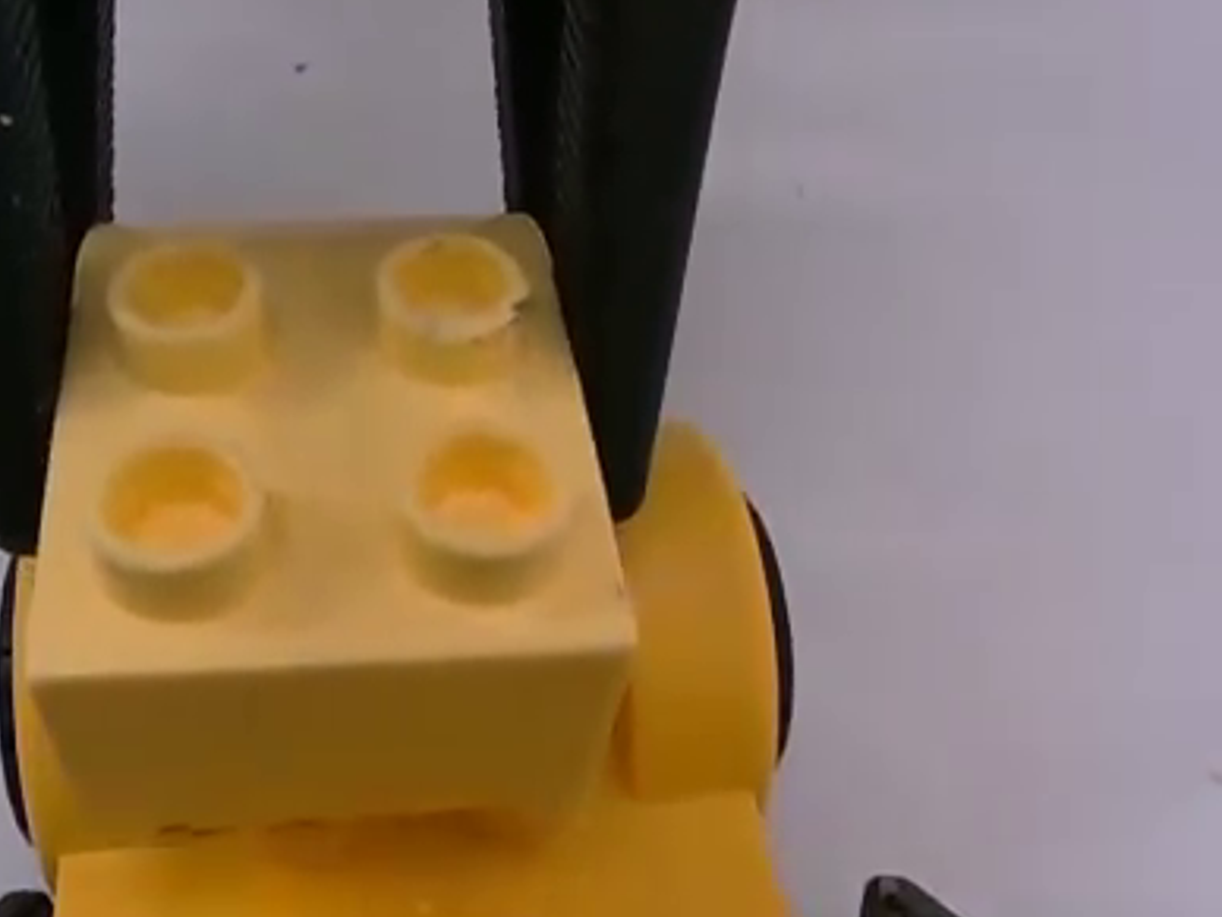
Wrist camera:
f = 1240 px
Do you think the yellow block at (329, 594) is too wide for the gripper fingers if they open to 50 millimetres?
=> No.
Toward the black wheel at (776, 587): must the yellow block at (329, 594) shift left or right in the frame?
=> right
